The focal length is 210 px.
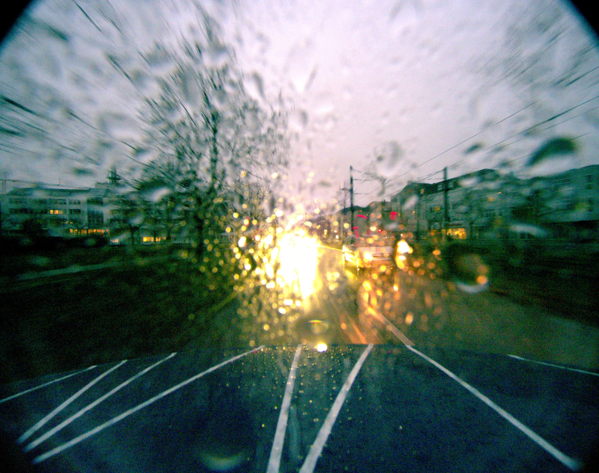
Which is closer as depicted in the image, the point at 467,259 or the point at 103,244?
the point at 467,259

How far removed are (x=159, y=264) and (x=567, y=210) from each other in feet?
182

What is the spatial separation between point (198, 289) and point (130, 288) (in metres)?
2.53

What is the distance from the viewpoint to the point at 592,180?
30.8 metres

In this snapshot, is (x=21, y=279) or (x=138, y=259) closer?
(x=21, y=279)

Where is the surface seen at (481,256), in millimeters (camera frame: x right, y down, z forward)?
(11496, 1101, 13340)

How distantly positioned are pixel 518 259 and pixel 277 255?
16113mm

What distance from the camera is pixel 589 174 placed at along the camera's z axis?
31.1m

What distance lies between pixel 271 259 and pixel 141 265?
8.22 metres

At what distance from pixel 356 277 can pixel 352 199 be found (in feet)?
42.9

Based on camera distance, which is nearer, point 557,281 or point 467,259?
point 557,281

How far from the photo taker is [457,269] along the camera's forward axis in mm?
8544

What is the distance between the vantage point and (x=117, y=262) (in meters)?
15.1

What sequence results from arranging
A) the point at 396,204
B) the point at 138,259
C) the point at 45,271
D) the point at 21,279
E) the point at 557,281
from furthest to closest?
1. the point at 396,204
2. the point at 138,259
3. the point at 45,271
4. the point at 21,279
5. the point at 557,281

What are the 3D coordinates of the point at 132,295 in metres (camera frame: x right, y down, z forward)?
(-4.94, 1.67, 6.19)

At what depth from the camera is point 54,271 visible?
37.0 ft

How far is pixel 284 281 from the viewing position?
8.10m

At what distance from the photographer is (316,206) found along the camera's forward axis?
44.3 m

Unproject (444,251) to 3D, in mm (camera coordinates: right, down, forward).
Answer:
(11965, 1042, 17530)

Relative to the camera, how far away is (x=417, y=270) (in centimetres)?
865

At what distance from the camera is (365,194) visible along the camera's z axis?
21056 mm

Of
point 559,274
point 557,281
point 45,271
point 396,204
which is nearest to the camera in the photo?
point 557,281

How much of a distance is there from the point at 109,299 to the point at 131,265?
9.90m
